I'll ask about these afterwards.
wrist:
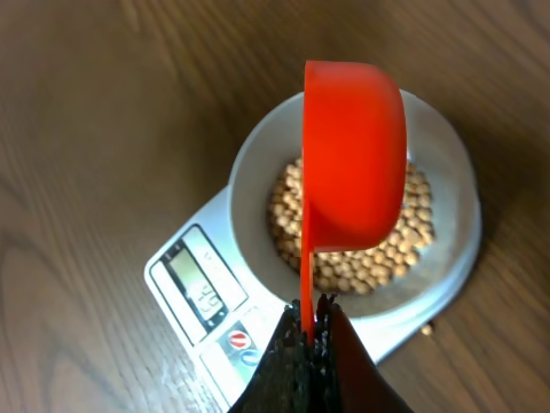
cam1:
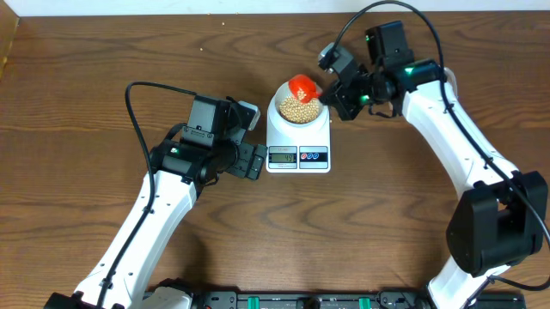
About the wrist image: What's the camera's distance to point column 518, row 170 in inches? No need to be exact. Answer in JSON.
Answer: {"result_in": 9}
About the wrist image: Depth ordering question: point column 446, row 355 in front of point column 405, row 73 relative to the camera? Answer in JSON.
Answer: {"result": true}
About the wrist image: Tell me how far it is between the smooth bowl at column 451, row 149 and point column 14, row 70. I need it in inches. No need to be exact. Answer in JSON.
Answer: {"result_in": 17}
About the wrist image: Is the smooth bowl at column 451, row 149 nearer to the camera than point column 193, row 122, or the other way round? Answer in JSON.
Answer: {"result": "smooth bowl at column 451, row 149"}
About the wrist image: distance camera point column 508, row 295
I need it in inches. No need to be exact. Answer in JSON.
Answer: {"result_in": 9}
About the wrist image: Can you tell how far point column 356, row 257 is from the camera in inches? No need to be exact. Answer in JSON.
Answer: {"result_in": 8}
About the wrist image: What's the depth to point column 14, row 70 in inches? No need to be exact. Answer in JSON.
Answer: {"result_in": 16}
